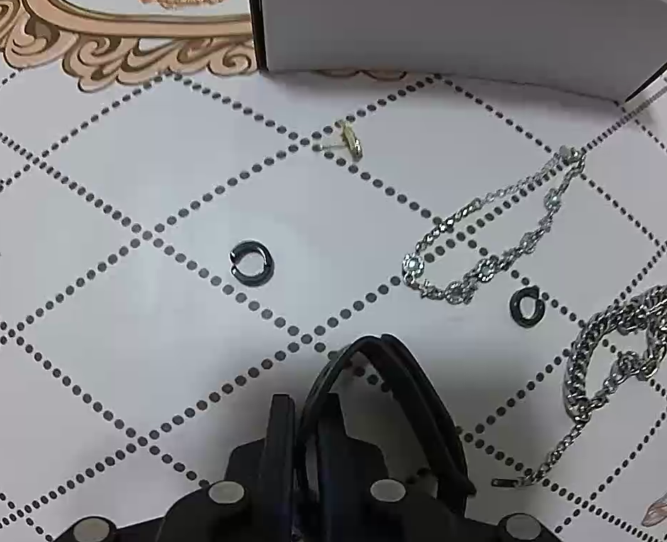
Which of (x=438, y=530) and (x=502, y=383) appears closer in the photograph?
(x=438, y=530)

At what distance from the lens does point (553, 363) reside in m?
0.14

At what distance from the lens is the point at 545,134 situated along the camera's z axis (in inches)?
6.32

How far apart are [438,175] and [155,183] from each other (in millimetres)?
99

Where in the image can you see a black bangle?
(397, 378)

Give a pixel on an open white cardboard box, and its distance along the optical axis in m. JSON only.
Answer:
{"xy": [440, 1], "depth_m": 0.120}

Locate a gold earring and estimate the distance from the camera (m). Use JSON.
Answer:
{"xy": [349, 141], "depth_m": 0.148}

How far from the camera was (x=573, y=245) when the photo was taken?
0.15 meters

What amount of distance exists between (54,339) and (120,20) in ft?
0.46

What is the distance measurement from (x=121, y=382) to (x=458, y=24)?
0.543 feet

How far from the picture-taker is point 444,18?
0.13m

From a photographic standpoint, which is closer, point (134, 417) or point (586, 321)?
point (134, 417)

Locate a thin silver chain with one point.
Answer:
(497, 229)

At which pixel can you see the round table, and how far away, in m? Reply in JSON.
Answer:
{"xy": [13, 307], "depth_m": 0.126}

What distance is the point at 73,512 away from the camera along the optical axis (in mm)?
113

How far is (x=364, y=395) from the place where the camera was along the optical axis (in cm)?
13.2

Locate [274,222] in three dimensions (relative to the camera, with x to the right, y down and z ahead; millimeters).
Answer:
(-19, -16, 141)

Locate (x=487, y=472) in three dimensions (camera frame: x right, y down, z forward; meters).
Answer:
(0.053, 0.067, 0.130)

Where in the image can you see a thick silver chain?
(611, 357)

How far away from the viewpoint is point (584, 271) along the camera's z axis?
0.15 m

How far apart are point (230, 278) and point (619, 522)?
18.1cm

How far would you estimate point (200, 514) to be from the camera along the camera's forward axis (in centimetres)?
6.7
